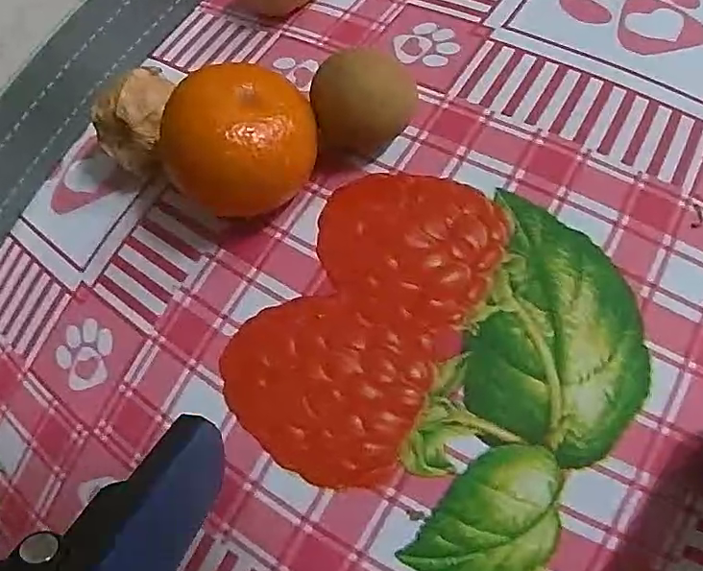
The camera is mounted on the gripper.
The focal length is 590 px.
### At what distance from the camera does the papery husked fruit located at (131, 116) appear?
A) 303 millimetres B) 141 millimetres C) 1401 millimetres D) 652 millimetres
B

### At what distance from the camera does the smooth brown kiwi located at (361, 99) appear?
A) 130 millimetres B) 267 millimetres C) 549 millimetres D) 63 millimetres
A

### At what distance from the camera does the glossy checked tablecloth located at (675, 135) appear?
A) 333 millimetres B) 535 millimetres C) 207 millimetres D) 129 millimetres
D

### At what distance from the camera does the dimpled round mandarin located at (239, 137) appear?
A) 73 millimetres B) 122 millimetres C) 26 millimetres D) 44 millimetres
B

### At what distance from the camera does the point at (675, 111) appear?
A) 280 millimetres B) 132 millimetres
B

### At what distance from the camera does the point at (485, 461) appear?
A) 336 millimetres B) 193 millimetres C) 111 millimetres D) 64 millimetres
C

